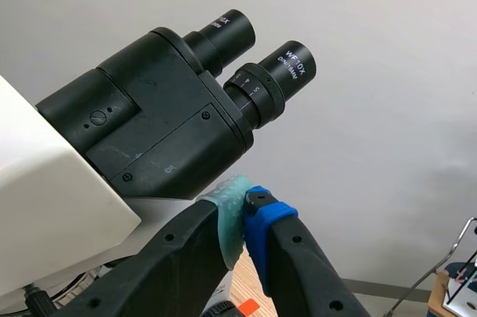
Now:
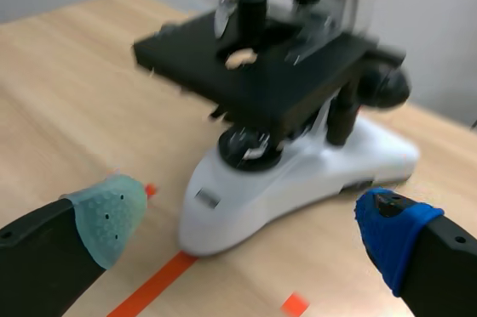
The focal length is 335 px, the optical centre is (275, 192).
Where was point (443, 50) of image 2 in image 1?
[393, 207]
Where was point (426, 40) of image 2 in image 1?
[378, 195]
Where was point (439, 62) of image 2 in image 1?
[389, 216]
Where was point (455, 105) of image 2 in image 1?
[402, 258]
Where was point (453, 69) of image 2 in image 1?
[402, 225]
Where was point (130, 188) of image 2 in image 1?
moved
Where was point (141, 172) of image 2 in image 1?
out of view
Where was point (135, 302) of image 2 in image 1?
out of view
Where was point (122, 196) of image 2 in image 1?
moved
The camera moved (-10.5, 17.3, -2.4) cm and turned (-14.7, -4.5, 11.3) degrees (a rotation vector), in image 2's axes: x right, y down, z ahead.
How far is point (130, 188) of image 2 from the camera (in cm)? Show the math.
Match in image 1: it moved, so can't triangulate
Depth by eye ≈ 11.6 cm
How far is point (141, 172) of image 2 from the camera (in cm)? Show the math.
Match in image 1: out of view, so can't triangulate
Depth by eye ≈ 41.5 cm
